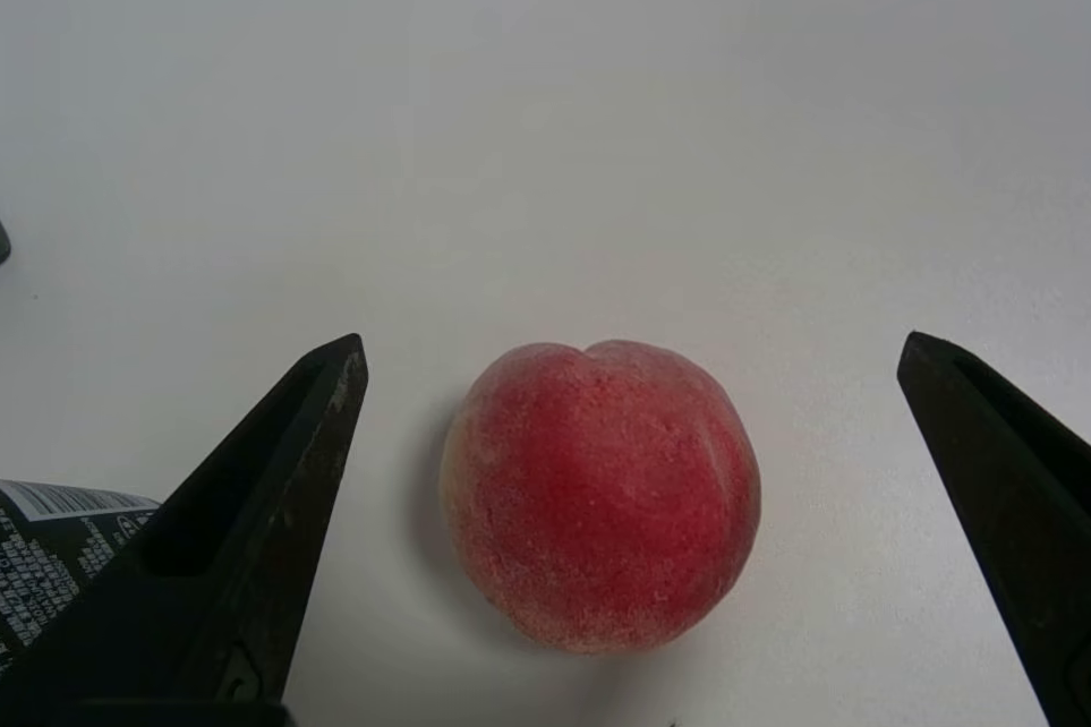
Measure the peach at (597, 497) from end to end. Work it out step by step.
True span ≈ 7.1 cm
Edges: (442, 502), (759, 492)
Span in pixels = √((759 - 442)² + (502 - 492)²) = 317 px
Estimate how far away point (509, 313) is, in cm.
22.9
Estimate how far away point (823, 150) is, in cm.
23.3
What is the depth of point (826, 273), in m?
0.223
